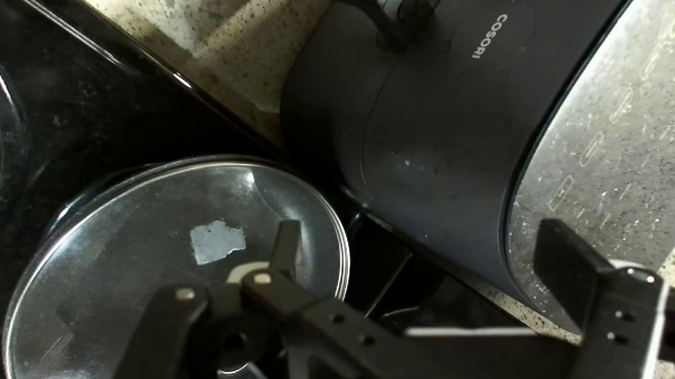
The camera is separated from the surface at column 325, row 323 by 9.0 cm.
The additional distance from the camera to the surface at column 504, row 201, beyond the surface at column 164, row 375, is 15.7 cm.
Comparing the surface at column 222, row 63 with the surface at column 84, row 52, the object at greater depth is the surface at column 222, row 63.
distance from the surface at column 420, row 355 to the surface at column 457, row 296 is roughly 37.8 cm
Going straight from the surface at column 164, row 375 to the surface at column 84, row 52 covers 29.6 cm.
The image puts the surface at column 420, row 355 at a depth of 7.8 cm.
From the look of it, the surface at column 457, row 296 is 43.2 cm from the camera.
